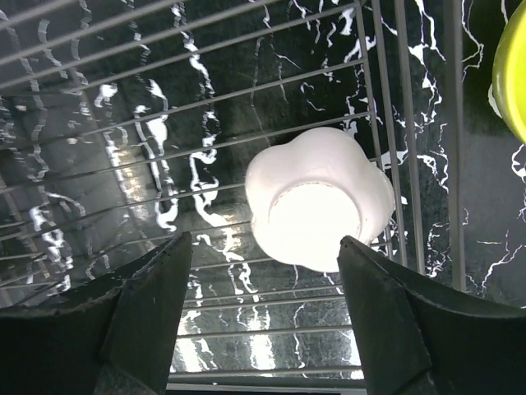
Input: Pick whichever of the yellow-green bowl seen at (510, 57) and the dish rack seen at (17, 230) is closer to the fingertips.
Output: the yellow-green bowl
